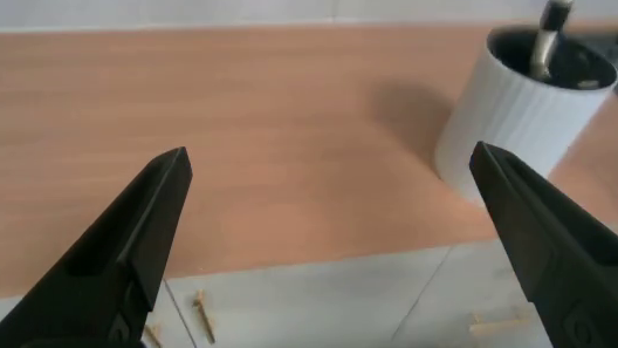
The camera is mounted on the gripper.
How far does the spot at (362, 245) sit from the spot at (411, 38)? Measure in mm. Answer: 574 mm
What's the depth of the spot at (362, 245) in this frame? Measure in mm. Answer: 488 mm
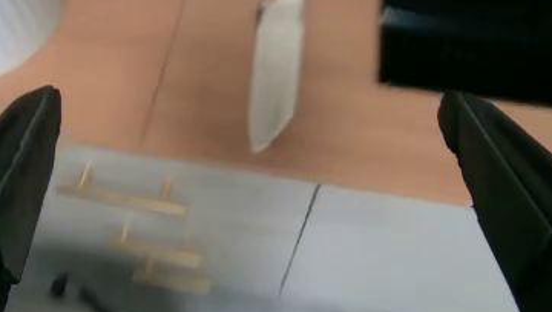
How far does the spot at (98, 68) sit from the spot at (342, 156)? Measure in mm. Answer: 235 mm
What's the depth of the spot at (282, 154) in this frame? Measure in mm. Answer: 431 mm
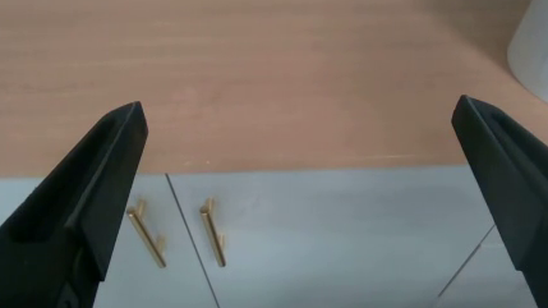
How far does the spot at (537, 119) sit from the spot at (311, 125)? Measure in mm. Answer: 240 mm
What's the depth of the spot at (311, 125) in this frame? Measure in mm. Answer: 435 mm
